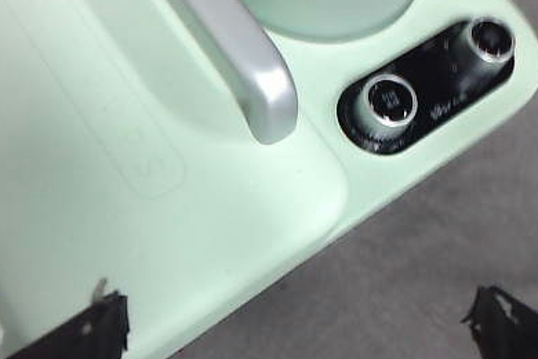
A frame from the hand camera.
Euclidean distance, fingertips → the knob at (386, 97), in centimeters? A rough figure will do.

24 cm

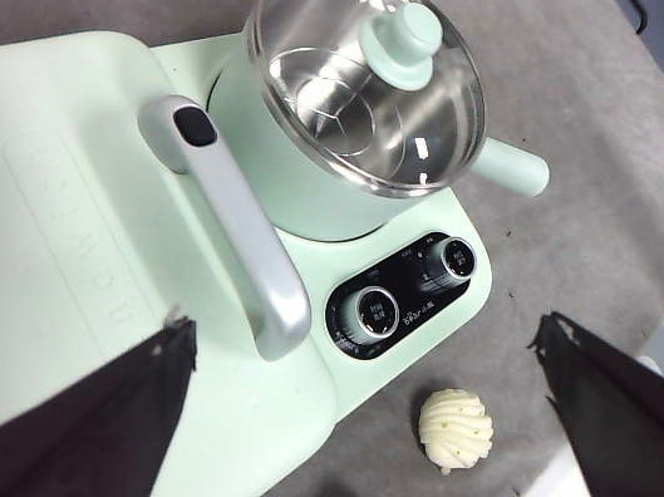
Euclidean distance, fingertips → the white ridged bun, in centimeters? A rough figure will do.

31 cm

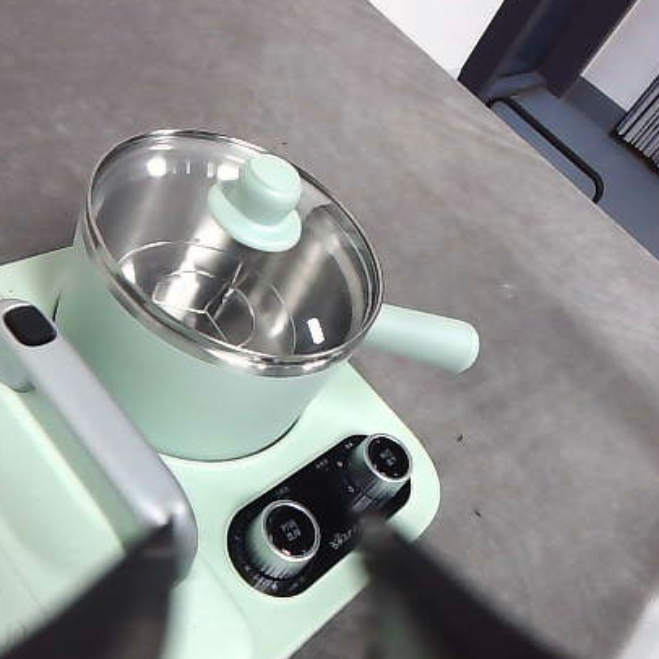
Euclidean distance, fingertips → the knob at (284, 533), in centimeters? A rough figure will do.

24 cm

